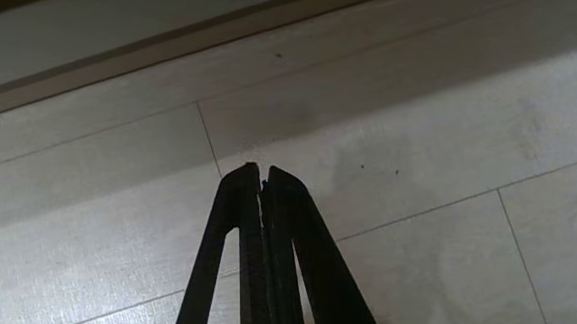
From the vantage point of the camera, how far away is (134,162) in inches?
23.23

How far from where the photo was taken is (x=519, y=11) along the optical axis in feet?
2.22

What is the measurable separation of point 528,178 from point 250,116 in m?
0.31

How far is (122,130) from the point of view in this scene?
0.59m

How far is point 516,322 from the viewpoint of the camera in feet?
2.02

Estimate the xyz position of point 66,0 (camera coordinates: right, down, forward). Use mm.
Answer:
(-220, -162, 537)

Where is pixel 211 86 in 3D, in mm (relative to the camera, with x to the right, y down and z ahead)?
(-86, -84, 617)

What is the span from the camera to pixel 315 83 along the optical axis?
2.075 ft

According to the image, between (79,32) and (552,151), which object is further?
(552,151)

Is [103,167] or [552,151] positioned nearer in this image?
[103,167]

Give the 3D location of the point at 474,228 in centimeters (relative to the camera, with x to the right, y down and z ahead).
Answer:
(20.0, 7.4, 62.7)

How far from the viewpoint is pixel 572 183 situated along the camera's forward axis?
0.65 m

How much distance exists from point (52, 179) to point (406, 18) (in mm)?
435

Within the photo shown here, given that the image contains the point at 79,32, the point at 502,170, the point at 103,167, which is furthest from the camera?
the point at 502,170

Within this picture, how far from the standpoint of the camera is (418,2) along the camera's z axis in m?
0.66

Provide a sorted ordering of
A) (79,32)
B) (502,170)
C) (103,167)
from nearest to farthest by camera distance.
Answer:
1. (79,32)
2. (103,167)
3. (502,170)

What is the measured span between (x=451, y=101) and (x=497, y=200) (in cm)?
12.0

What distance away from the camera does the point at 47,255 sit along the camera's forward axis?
560mm

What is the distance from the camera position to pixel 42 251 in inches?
22.02

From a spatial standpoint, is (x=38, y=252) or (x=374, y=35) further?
(x=374, y=35)

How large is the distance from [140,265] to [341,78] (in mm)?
303

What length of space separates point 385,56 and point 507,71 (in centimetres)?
13.9

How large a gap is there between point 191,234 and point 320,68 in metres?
0.23
